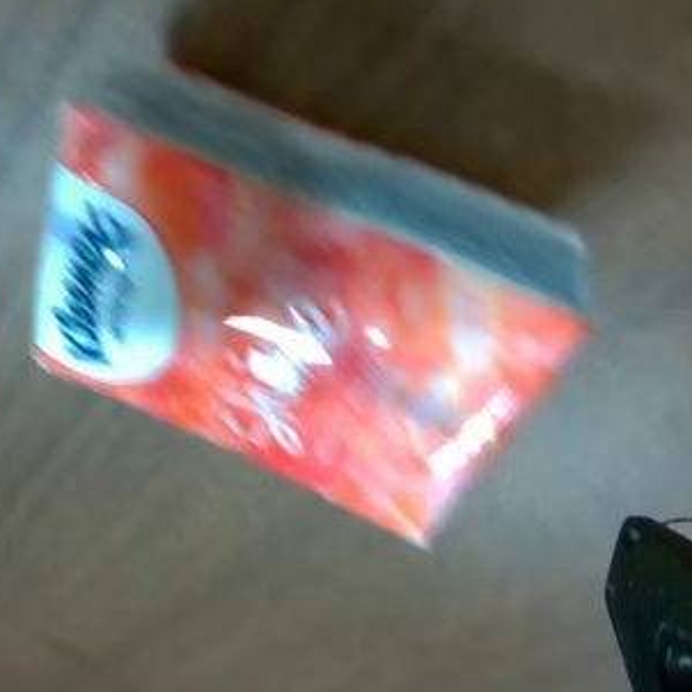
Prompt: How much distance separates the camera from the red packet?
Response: The camera is separated from the red packet by 3.9 inches.

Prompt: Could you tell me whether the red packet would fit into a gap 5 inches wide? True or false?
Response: True

